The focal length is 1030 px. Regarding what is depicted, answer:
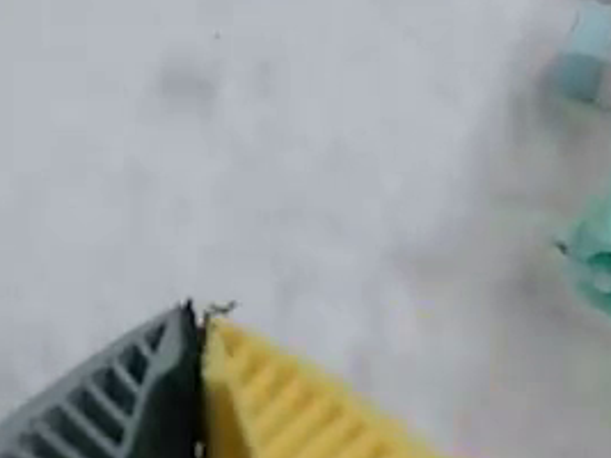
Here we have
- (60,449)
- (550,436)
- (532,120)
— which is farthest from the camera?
(532,120)

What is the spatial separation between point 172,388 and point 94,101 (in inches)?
5.42

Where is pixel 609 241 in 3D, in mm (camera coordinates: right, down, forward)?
(50, 2, 174)

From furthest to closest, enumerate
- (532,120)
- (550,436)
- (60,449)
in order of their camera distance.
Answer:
(532,120), (550,436), (60,449)

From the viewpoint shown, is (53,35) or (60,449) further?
(53,35)

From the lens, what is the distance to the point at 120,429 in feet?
0.363

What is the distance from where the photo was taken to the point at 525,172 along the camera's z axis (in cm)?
22.5

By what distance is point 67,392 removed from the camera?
0.114 meters

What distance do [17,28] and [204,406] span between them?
0.162m

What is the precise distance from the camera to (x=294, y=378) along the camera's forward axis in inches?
4.81

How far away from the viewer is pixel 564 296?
21.0 cm

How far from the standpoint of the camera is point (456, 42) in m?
0.245

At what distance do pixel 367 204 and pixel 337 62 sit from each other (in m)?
0.041

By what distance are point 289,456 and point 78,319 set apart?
115 millimetres

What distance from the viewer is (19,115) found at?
0.244 meters

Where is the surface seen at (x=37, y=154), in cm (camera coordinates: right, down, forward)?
(-6.2, -1.7, 23.8)

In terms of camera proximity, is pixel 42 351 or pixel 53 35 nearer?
pixel 42 351

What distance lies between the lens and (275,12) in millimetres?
255

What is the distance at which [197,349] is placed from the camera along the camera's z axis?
0.441ft

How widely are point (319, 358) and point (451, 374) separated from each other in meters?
0.026

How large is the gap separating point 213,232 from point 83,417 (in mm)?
111

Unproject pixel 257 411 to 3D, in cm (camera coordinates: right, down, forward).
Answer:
(-0.5, 2.0, 11.7)
